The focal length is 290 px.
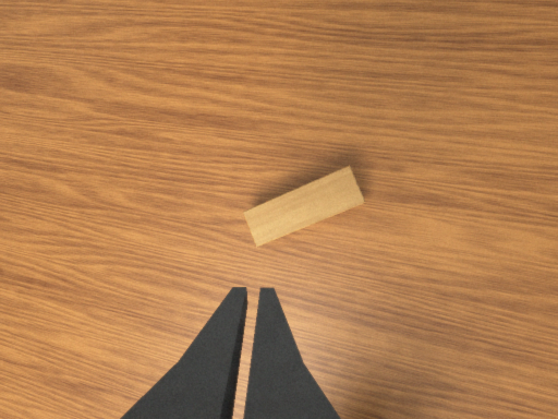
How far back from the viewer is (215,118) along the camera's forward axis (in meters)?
0.24

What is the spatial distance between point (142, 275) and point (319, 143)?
7.45 inches

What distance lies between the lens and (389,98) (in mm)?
217

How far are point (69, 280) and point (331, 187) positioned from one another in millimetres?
255

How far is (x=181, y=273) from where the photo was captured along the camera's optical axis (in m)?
0.25

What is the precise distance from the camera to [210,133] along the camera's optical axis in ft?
0.80

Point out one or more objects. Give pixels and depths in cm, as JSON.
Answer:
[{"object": "block", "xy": [304, 206], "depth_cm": 20.8}]

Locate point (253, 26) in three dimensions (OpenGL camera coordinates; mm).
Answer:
(-21, 149, -238)

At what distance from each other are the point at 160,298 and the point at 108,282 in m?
0.05

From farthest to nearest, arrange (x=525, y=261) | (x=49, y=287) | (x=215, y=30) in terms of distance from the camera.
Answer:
(x=49, y=287) > (x=215, y=30) > (x=525, y=261)

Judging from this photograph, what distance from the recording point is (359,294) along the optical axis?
0.22 metres

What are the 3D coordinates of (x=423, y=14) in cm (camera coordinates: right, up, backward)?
(10.5, 14.1, -21.3)

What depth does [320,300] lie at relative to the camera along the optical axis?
0.23m

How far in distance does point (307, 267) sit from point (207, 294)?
0.287 ft

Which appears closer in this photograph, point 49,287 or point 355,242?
point 355,242

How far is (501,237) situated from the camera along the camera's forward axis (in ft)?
0.66

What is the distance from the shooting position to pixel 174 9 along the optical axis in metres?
0.25

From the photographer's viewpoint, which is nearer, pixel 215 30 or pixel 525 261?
pixel 525 261
